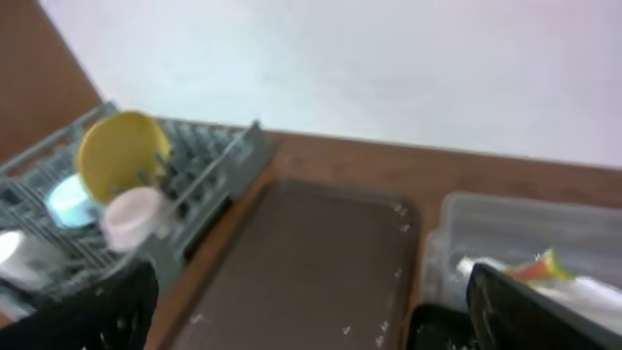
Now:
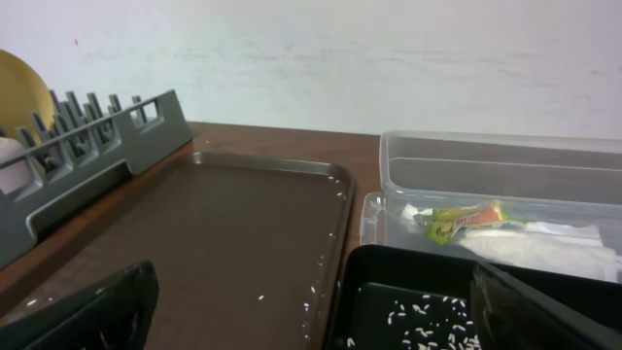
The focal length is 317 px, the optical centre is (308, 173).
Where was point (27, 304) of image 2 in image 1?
[193, 322]
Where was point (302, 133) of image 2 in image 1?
[370, 147]
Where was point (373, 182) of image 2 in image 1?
[435, 213]
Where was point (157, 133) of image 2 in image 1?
[249, 161]
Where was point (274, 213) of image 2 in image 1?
[351, 247]
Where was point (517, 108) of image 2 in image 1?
[595, 132]
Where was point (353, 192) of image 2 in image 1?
[418, 227]
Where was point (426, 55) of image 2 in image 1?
[496, 83]
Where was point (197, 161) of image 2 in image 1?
[284, 188]
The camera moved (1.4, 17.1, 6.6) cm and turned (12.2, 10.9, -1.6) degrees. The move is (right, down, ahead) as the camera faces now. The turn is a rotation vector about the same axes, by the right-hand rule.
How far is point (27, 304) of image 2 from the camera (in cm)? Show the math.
In image 1: (193, 322)
Lens distortion: small
Corrected for the turn = (193, 322) rotated by (-12.2, -10.9, 1.6) degrees = (88, 433)
Parallax in y = 433 − 304 = 129 px
Pixels from centre = 433 − 173 = 260 px
Depth = (focal length × move down − pixels from centre × move ahead) ÷ parallax = (317 × 17.1 − 260 × 6.6) ÷ 129 = (5420.7 − 1716) ÷ 129 = 3704.7 ÷ 129 = 28.7 cm
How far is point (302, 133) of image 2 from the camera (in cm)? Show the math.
In image 1: (370, 147)
Lens distortion: small
Corrected for the turn = (370, 147) rotated by (-12.2, -10.9, 1.6) degrees = (309, 216)
Parallax in y = 216 − 133 = 83 px
Pixels from centre = 216 − 173 = 43 px
Depth = (focal length × move down − pixels from centre × move ahead) ÷ parallax = (317 × 17.1 − 43 × 6.6) ÷ 83 = (5420.7 − 283.8) ÷ 83 = 5136.9 ÷ 83 = 61.9 cm
